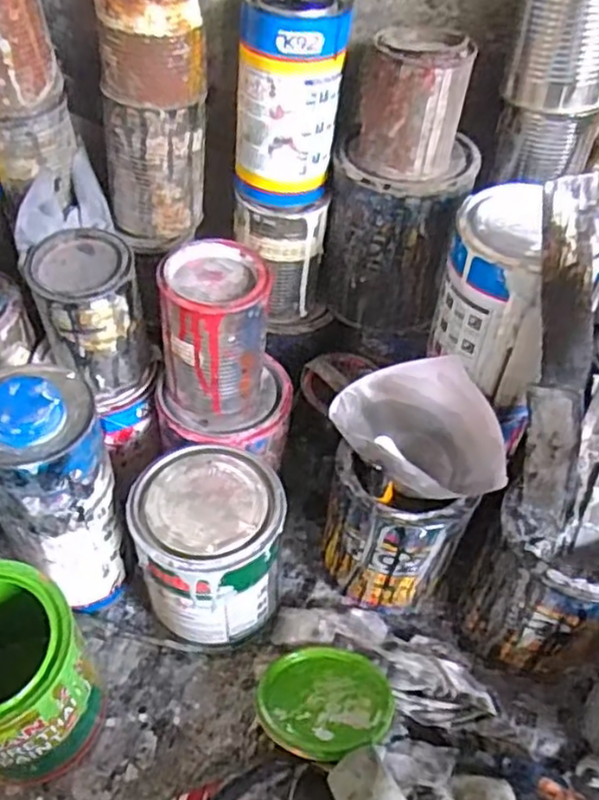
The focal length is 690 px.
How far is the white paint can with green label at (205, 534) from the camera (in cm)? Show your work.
Opposite edges: (205, 446), (205, 646)
Physical span ≈ 15.0 cm
Apparent span = 646 - 446 = 200 px
Distance = focal length × physical span / apparent span = 690 × 15.0 / 200 = 51.8 cm
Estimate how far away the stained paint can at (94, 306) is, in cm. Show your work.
Opposite edges: (63, 230), (124, 396)
Physical span ≈ 13.1 cm
Apparent span = √((124 - 63)² + (396 - 230)²) = 177 px
Distance = focal length × physical span / apparent span = 690 × 13.1 / 177 = 51.1 cm
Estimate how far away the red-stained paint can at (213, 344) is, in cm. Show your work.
Opposite edges: (213, 239), (213, 427)
Physical span ≈ 13.4 cm
Apparent span = 427 - 239 = 188 px
Distance = focal length × physical span / apparent span = 690 × 13.4 / 188 = 49.2 cm
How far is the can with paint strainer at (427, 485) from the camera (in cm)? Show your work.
Opposite edges: (415, 359), (415, 610)
Physical span ≈ 19.2 cm
Apparent span = 610 - 359 = 251 px
Distance = focal length × physical span / apparent span = 690 × 19.2 / 251 = 52.8 cm
